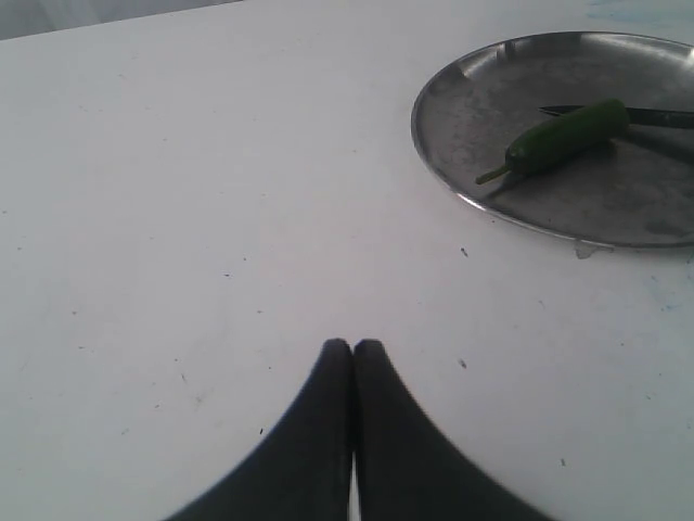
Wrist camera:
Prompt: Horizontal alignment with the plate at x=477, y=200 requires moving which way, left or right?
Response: Going by the photo, right.

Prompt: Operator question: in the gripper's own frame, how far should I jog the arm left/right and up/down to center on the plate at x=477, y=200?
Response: Go 8.1 cm to the right and 2.4 cm down.

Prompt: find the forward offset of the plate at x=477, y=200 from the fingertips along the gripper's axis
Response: About 22.0 cm.

